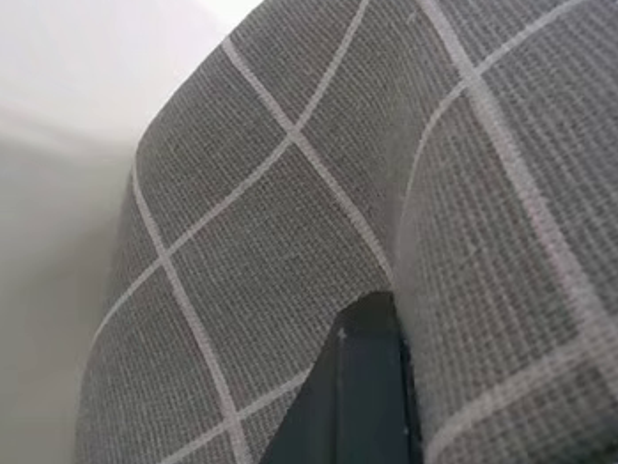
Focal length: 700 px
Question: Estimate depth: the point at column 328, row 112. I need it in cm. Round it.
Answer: 11 cm

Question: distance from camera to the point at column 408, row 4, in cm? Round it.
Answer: 10 cm

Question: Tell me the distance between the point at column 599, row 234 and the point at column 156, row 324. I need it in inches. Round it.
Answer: 3 in

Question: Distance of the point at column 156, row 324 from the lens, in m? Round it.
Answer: 0.12 m

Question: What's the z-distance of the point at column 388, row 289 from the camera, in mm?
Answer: 95 mm

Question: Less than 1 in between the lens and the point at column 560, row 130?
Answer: no

